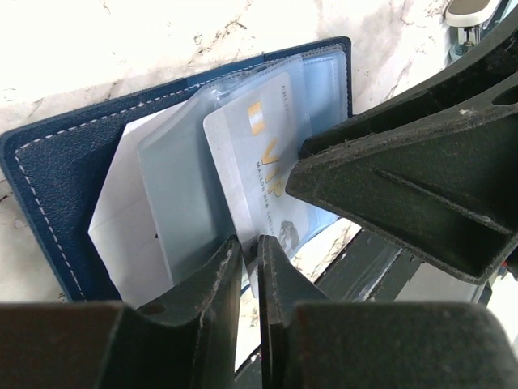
In pixel coordinates where y counts downward from the top row, which of the silver card near (267,154) or the white paper slip near (121,235) has the larger y value?
(A) the white paper slip
(B) the silver card
-> A
Suppose I rotate this shot 90° clockwise to make it portrait. Will the silver card near (267,154) sit lower or higher in the frame than the white paper slip near (121,235)?
(A) lower
(B) higher
-> A
If this image loads line by line from the top down, which of the silver card near (267,154) or the white paper slip near (121,235) appears on screen first?
(A) the white paper slip
(B) the silver card
-> B
Seen from behind a backlit sign showing this photo, does the silver card near (267,154) appear to the left or right of the white paper slip near (121,235)?
(A) right
(B) left
-> B
